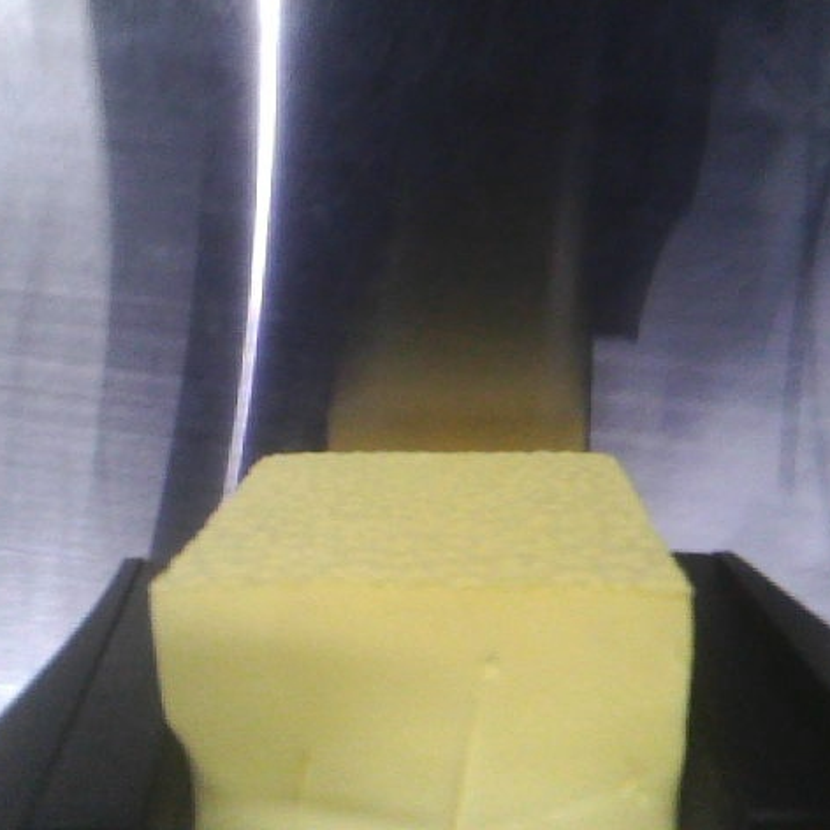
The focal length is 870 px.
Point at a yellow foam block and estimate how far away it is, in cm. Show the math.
Position in the image: (412, 640)
Edges: (157, 641), (690, 641)
Apparent span = 690 - 157 = 533 px
Physical span ≈ 4.6 cm
Depth = focal length × physical span / apparent span = 870 × 4.6 / 533 = 7.5 cm
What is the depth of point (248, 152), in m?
0.17
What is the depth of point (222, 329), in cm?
17.9
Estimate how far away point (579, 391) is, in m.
0.17
